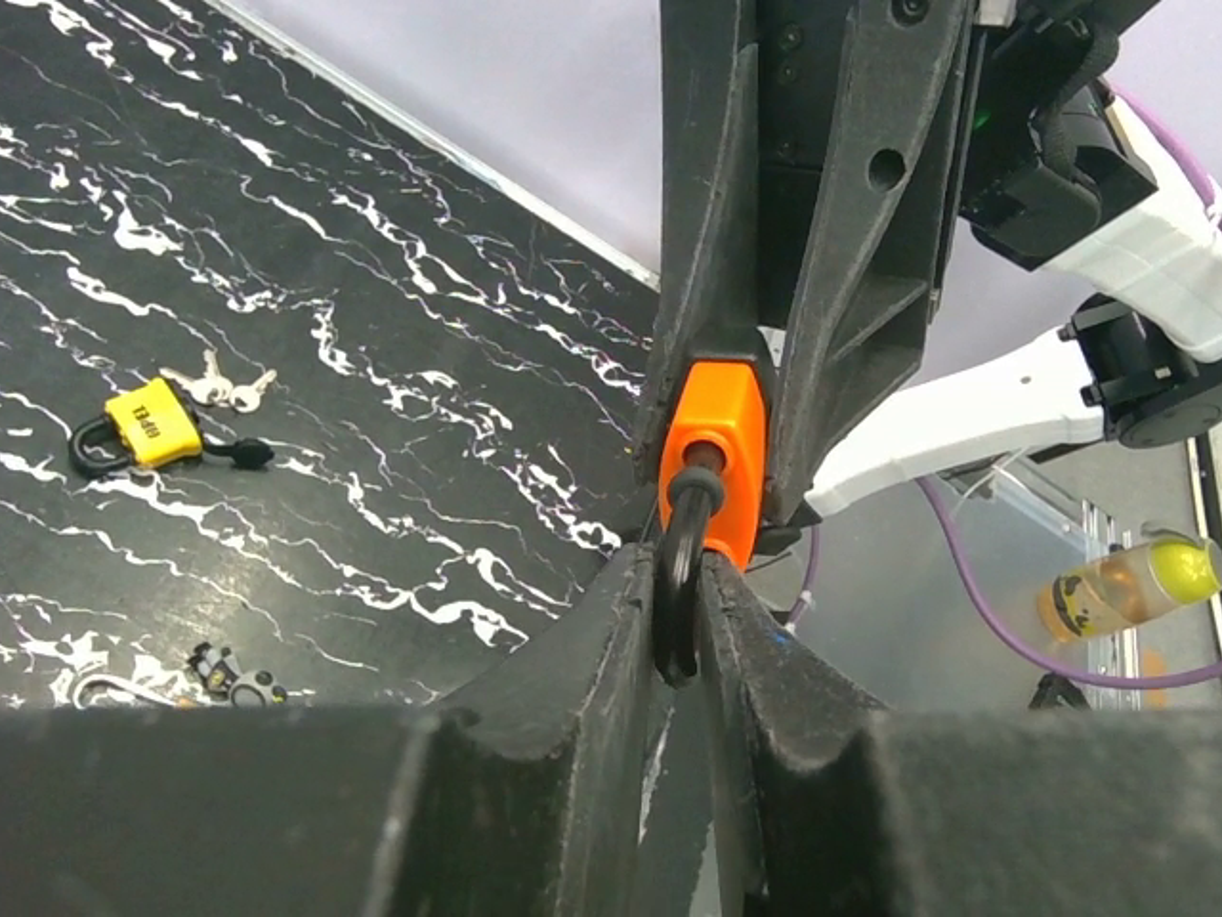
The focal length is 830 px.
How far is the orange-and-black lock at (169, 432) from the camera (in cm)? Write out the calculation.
Actual span ≈ 5.1 cm
Opposite edges: (166, 380), (171, 462)
Span in the image = √((171 - 166)² + (462 - 380)²) = 82 px
Distance from the camera = focal length × actual span / span in the image = 830 × 5.1 / 82 = 51.6 cm
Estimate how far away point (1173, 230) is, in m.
0.35
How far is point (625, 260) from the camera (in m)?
0.79
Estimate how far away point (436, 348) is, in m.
0.64
